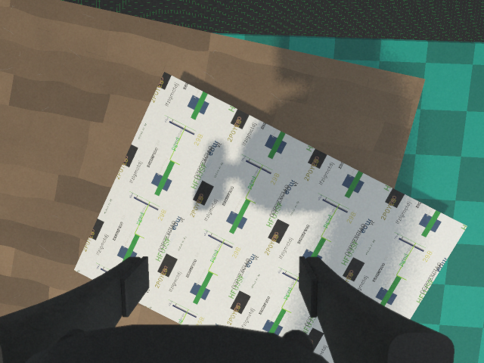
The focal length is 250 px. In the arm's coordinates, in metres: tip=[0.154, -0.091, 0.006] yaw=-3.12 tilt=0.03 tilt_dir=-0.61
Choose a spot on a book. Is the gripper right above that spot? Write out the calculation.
Book: at (255, 221)
Spot straight below the gripper: (234, 229)
Offset right in the picture ≈ 0.015 m
Offset up in the picture ≈ 0.006 m
Picture right, in the arm's axes = (cos(yaw), sin(yaw)) = (cos(-3.12), sin(-3.12)) = (-1.000, -0.022)
Picture up, in the arm's axes = (-sin(yaw), cos(yaw)) = (0.022, -1.000)
Move = offset right × picture right + offset up × picture up = 0.015 × (-1.000, -0.022) + 0.006 × (0.022, -1.000) = (-0.015, -0.006) m
Goal = tip + move = (0.154, -0.091) + (-0.015, -0.006) = (0.139, -0.097) m
Distance to move = √((-0.015)² + (-0.006)²) = 0.016 m
Lined up (within 0.02 m)? 0.016 < 0.02, so yes
